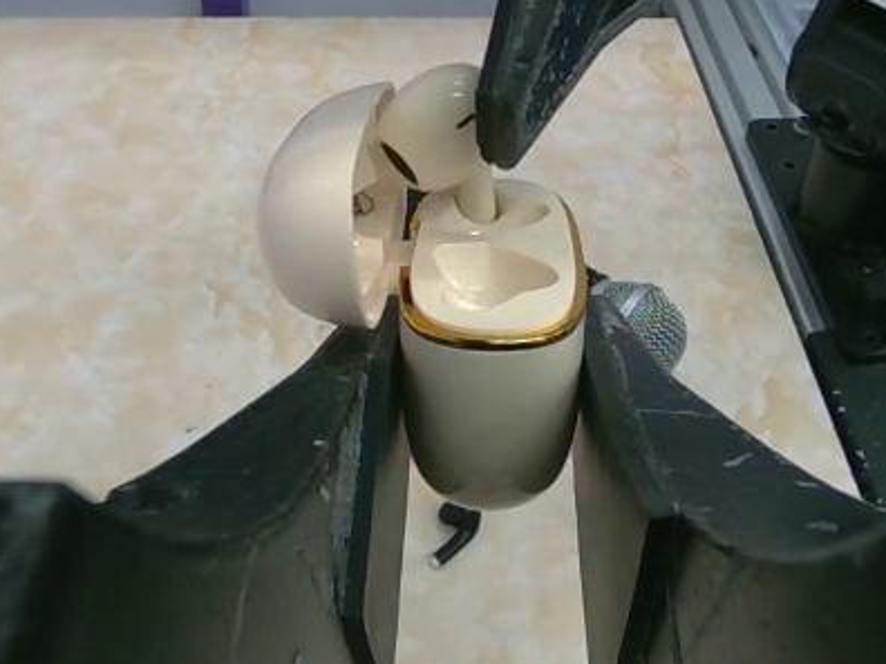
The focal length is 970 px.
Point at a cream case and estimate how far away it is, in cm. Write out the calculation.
Location: (488, 282)
Endpoints: (315, 107), (570, 439)
Apparent span = sqrt((570 - 315)**2 + (439 - 107)**2) = 419 px
Actual span ~ 4.9 cm
Depth = focal length * actual span / apparent span = 970 * 4.9 / 419 = 11.3 cm
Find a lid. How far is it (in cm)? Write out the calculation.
Location: (330, 188)
Endpoints: (333, 97), (333, 323)
Apparent span = 323 - 97 = 226 px
Actual span ~ 2.7 cm
Depth = focal length * actual span / apparent span = 970 * 2.7 / 226 = 11.6 cm
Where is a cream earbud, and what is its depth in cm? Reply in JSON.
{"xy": [428, 121], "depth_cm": 11.9}
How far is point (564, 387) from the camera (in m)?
0.11
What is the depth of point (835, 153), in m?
0.51
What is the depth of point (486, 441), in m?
0.11
